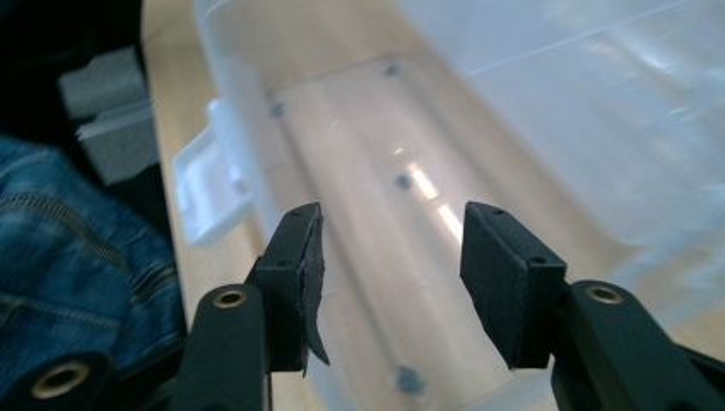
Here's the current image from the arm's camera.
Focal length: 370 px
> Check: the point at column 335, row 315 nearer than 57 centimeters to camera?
yes
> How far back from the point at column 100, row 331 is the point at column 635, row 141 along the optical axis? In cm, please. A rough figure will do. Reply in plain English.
The depth of the point at column 635, row 141 exceeds that of the point at column 100, row 331 by 7 centimeters.
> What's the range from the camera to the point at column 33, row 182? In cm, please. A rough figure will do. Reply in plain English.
In this image, the depth of the point at column 33, row 182 is roughly 23 centimeters.
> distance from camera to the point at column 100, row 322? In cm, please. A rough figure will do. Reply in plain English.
Along the camera's viewing axis, the point at column 100, row 322 is 23 centimeters out.
